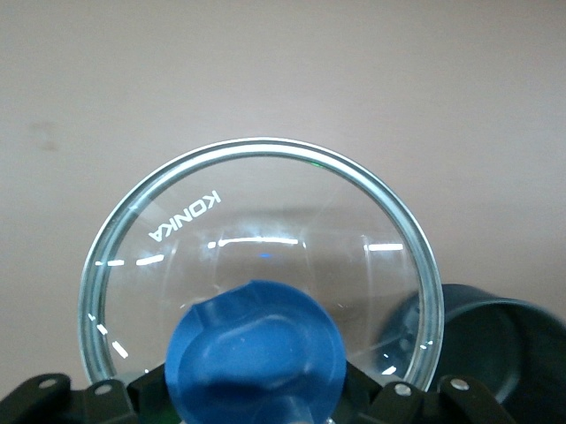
Can you tell me whether pixel (424,386) or pixel (255,109) is closer to the camera? Tell me briefly.

Looking at pixel (424,386) and pixel (255,109), what sits nearer the lens is pixel (424,386).

What depth does the camera see pixel (525,155) at, in mm? Tell me briefly.

From the viewpoint of this photo, pixel (525,155) is 364 mm away.

How far does pixel (452,203) lie from the point of view of this shot, in mm? Tell me briefly.

Pixel (452,203) appears at a camera distance of 362 mm.

What depth would a depth sensor at the camera report for pixel (164,378), in mm? Tell me briefly.

The camera sees pixel (164,378) at a depth of 118 mm.

Which is nearest the camera out of pixel (541,325) and pixel (470,187)? Tell me briefly.

Weighing pixel (541,325) against pixel (470,187) for camera distance, the nearer is pixel (541,325).

